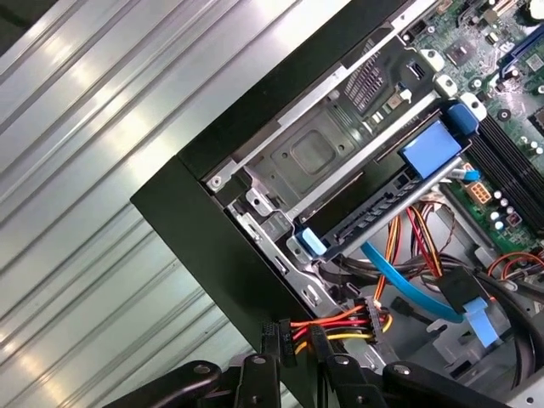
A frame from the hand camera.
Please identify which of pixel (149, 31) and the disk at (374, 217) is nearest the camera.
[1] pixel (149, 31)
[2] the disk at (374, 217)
2
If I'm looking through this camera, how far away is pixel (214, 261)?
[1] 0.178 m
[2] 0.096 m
1
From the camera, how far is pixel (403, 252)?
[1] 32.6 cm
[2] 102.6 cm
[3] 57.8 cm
1
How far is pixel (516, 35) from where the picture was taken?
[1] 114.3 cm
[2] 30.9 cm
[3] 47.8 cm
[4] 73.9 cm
2
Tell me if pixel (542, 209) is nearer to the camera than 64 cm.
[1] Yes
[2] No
1
